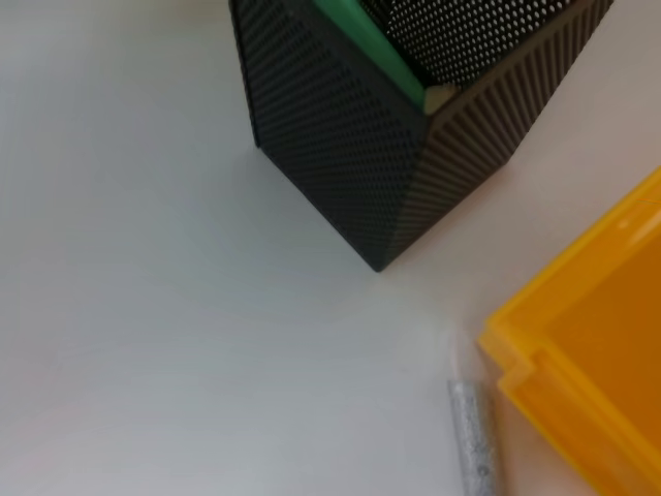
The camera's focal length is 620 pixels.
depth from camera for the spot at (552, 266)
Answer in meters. Approximately 0.147 m
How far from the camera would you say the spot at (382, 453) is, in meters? Approximately 0.210 m
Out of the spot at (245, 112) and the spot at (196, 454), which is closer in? The spot at (196, 454)
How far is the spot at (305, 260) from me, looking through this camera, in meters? Approximately 0.231 m
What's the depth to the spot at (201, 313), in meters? Approximately 0.223 m
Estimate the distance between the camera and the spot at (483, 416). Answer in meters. Approximately 0.215 m
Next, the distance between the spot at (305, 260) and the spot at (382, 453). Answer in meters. Approximately 0.072 m
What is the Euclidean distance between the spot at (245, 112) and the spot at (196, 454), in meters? Approximately 0.130 m
